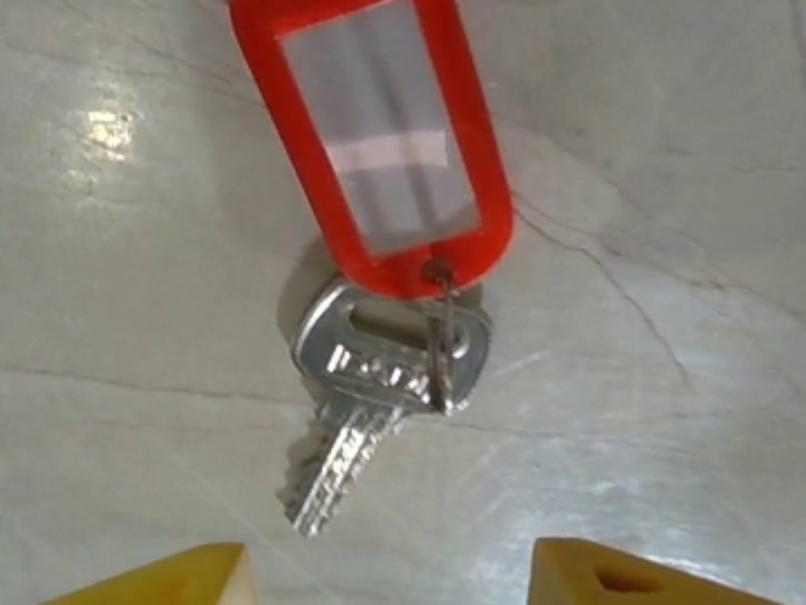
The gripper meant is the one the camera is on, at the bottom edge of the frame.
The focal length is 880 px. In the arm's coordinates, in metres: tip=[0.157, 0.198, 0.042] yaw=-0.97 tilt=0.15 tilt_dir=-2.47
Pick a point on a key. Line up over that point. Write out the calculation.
Key: at (363, 346)
Going straight down, the gripper lands at: (383, 376)
Offset right in the picture ≈ -0.002 m
Offset up in the picture ≈ 0.005 m
Picture right, in the arm's axes = (cos(yaw), sin(yaw)) = (cos(-0.97), sin(-0.97)) = (0.565, -0.825)
Picture up, in the arm's axes = (-sin(yaw), cos(yaw)) = (0.825, 0.565)
Move = offset right × picture right + offset up × picture up = -0.002 × (0.565, -0.825) + 0.005 × (0.825, 0.565) = (0.003, 0.004) m
Target = tip + move = (0.157, 0.198) + (0.003, 0.004) = (0.160, 0.202) m
Distance to move = √(0.003² + 0.004²) = 0.005 m
Lined up before moving (within 0.02 m)? 0.005 < 0.02, so yes
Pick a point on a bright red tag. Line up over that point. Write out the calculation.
Bright red tag: at (348, 25)
Going straight down, the gripper lands at: (383, 376)
Offset right in the picture ≈ -0.003 m
Offset up in the picture ≈ 0.049 m
Picture right, in the arm's axes = (cos(yaw), sin(yaw)) = (cos(-0.97), sin(-0.97)) = (0.565, -0.825)
Picture up, in the arm's axes = (-sin(yaw), cos(yaw)) = (0.825, 0.565)
Move = offset right × picture right + offset up × picture up = -0.003 × (0.565, -0.825) + 0.049 × (0.825, 0.565) = (0.039, 0.030) m
Target = tip + move = (0.157, 0.198) + (0.039, 0.030) = (0.196, 0.228) m
Distance to move = √(0.039² + 0.030²) = 0.049 m
Lined up before moving (within 0.02 m)? 0.049 ≥ 0.02, so no
